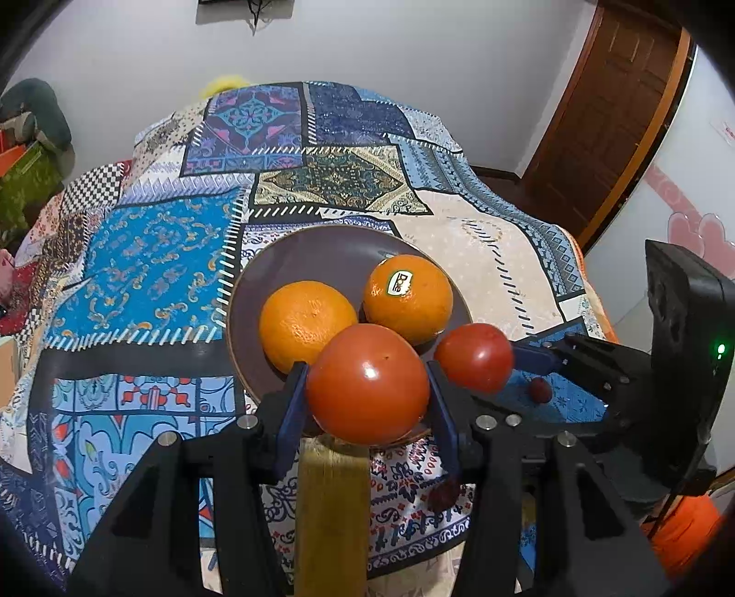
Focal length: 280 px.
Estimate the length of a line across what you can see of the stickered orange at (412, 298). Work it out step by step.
True size ≈ 6.7 cm
Edge pixels: (370, 276), (450, 318)
Size in the image = √((450 − 370)² + (318 − 276)²) = 90 px
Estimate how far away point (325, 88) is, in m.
0.518
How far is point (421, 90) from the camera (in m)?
1.241
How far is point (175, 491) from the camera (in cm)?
4.4
